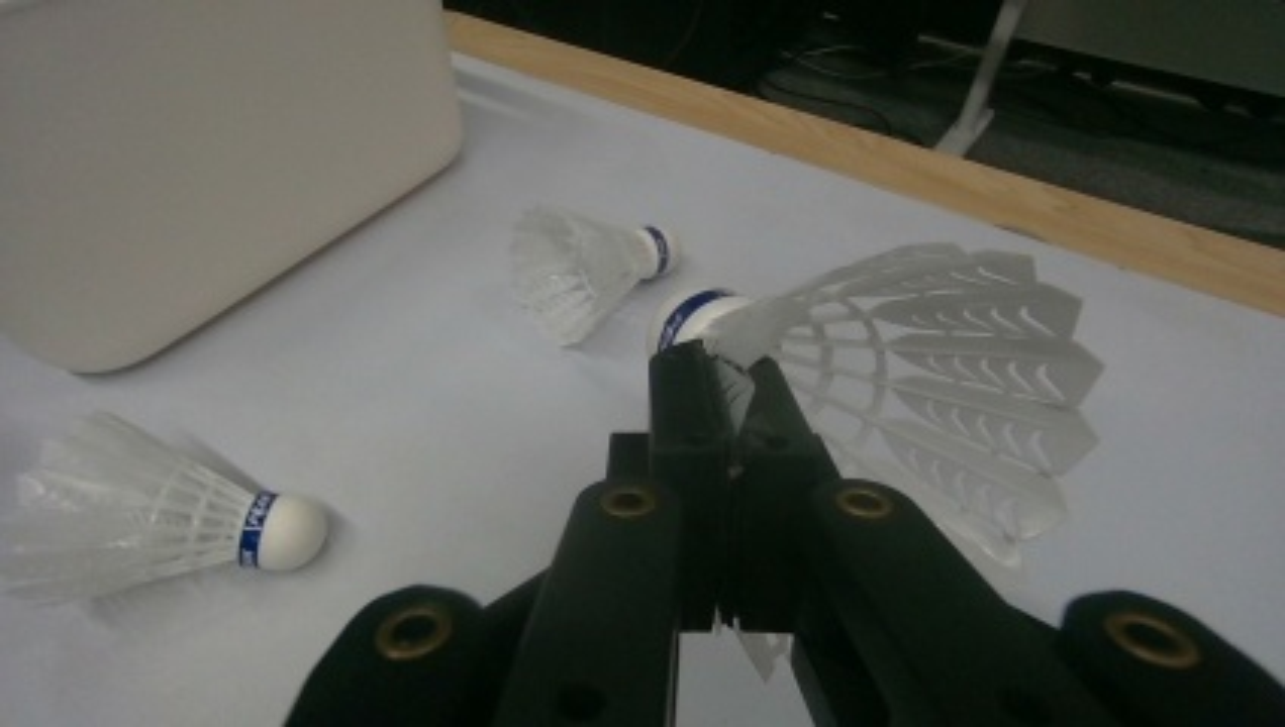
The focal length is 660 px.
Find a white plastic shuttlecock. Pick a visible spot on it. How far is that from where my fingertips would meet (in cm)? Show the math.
Where the fingertips would meet: at (693, 401), depth ≈ 11.2 cm
White plastic shuttlecock: at (131, 516), depth ≈ 20.2 cm
Ahead = object depth - fingertip depth = 20.2 - 11.2 = 9.0 cm
Right of the fingertips ≈ -16.6 cm
Down from the fingertips ≈ 4.1 cm
Straight-line distance = sqrt(ahead^2 + right^2 + down^2) = sqrt(9.0^2 + (-16.6)^2 + 4.1^2) = 19.3 cm
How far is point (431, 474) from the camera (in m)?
0.26
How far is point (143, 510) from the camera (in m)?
0.20
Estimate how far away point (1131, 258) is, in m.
0.38
